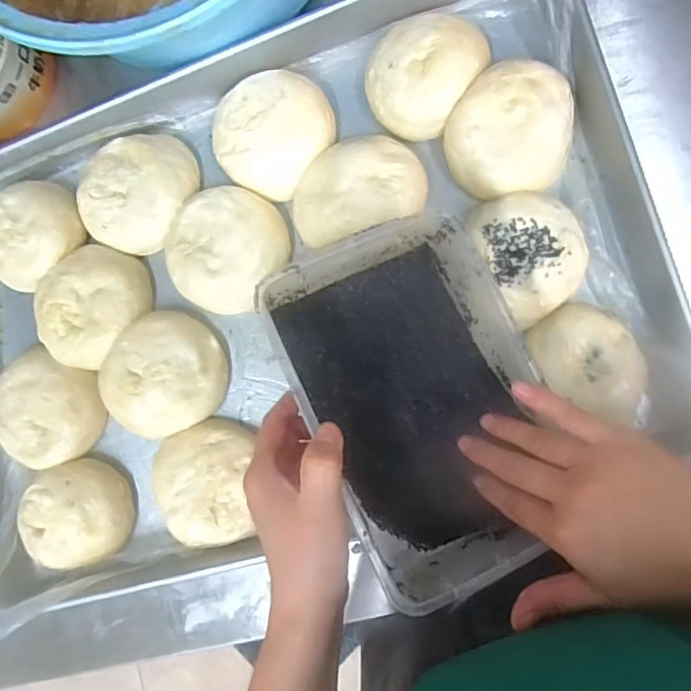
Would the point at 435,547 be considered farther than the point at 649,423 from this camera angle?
No

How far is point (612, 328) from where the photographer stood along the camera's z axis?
1.316 feet

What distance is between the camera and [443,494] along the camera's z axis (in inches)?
14.97

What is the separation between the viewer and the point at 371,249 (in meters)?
0.359

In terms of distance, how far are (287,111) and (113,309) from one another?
0.224 m

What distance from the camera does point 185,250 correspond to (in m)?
0.480

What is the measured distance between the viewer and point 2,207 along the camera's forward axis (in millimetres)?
516

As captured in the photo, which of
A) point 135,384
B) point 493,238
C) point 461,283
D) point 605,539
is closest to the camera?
point 605,539

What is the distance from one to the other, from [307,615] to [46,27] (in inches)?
16.94

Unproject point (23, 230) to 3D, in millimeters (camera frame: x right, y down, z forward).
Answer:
(-286, -103, 508)

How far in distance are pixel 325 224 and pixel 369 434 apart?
17.4 centimetres

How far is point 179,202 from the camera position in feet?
1.621

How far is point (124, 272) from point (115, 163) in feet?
0.315

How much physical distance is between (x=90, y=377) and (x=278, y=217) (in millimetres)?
220

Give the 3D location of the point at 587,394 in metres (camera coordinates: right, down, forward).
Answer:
(0.168, 0.034, 0.397)

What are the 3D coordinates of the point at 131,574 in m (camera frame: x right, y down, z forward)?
(-0.173, 0.185, 0.462)

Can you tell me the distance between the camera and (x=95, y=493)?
51.5 centimetres

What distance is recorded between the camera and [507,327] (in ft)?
1.147

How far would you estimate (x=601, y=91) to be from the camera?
41.4 centimetres

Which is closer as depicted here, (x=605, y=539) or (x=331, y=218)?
(x=605, y=539)

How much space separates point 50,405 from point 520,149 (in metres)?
0.444

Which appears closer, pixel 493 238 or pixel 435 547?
pixel 435 547

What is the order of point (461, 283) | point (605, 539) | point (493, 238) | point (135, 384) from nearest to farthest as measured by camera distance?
point (605, 539) < point (461, 283) < point (493, 238) < point (135, 384)
